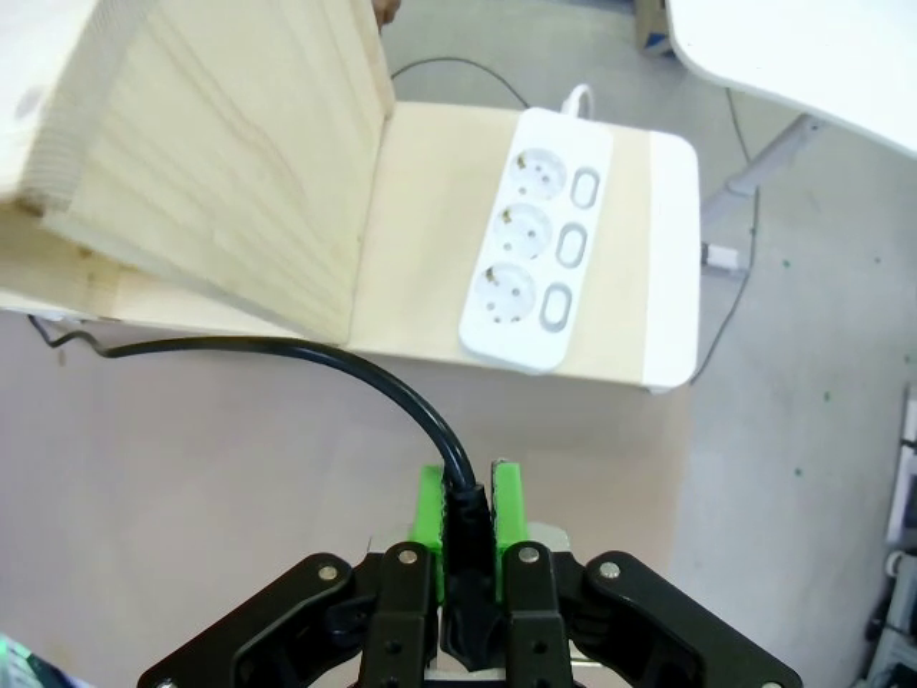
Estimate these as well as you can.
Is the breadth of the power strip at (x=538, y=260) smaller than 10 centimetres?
Yes.
